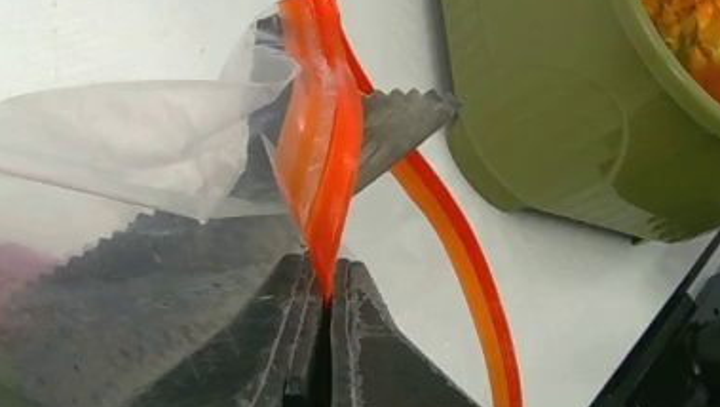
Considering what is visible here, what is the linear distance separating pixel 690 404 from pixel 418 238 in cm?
24.3

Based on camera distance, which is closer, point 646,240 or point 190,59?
point 190,59

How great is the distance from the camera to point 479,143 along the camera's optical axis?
0.509m

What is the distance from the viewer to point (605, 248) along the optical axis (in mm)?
604

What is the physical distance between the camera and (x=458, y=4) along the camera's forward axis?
53.8 cm

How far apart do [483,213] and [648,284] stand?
0.169 metres

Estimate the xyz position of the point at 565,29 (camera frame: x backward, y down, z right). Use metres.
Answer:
(-0.444, -0.094, 0.111)

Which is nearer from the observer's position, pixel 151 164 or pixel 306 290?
pixel 306 290

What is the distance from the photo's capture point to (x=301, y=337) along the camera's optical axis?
0.105 m

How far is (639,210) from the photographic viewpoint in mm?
529

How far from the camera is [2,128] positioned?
0.364m

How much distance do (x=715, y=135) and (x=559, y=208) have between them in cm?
12.3

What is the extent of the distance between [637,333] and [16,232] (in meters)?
0.427

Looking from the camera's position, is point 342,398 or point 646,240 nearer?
point 342,398

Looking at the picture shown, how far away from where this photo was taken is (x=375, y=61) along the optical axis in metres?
0.535

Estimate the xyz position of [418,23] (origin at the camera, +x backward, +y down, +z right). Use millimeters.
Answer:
(-577, -126, 41)

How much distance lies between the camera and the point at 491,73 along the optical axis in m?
0.495
